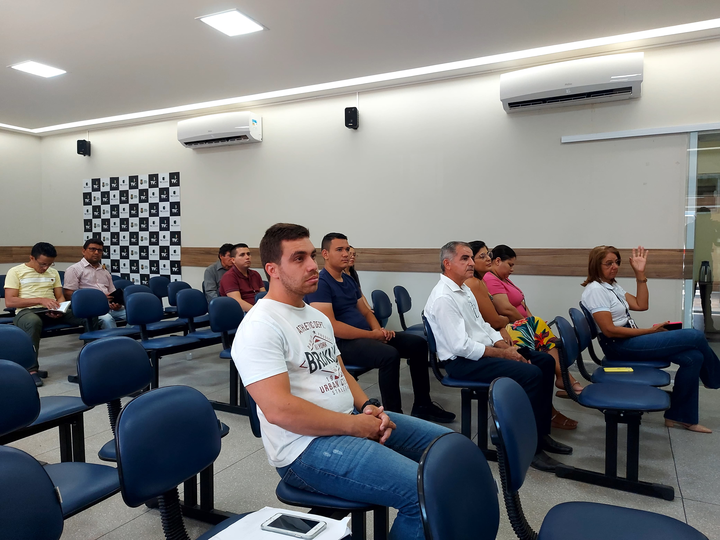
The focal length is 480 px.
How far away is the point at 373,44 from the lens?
4562 millimetres

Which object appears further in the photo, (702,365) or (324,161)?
(324,161)

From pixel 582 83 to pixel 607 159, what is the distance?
786 millimetres

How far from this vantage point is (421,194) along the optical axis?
5.63 metres

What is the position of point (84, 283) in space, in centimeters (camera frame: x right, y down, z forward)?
(-293, 15, 515)

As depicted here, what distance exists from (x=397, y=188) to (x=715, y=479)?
408 cm

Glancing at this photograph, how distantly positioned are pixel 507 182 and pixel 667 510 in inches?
141

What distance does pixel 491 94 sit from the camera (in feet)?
17.2

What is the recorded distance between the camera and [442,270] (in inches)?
125

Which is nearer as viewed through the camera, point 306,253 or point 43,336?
point 306,253

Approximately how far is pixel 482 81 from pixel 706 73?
203cm

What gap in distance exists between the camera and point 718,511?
2.23 m

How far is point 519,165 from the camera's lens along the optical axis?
5.13 metres

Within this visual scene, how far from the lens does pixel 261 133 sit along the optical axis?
6.55 m

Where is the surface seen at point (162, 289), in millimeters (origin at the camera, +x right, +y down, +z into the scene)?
(-2686, 270, 6602)

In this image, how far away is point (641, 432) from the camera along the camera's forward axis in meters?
3.20

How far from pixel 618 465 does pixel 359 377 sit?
7.72 ft

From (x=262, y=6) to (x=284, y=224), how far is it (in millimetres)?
2687

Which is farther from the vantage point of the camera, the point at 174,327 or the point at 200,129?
the point at 200,129

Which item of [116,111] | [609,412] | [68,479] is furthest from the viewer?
[116,111]

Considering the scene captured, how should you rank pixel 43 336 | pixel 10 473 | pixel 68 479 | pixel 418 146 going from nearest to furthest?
pixel 10 473 < pixel 68 479 < pixel 43 336 < pixel 418 146

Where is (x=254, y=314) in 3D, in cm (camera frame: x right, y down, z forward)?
(-37, 16, 172)

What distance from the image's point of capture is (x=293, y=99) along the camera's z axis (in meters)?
6.23
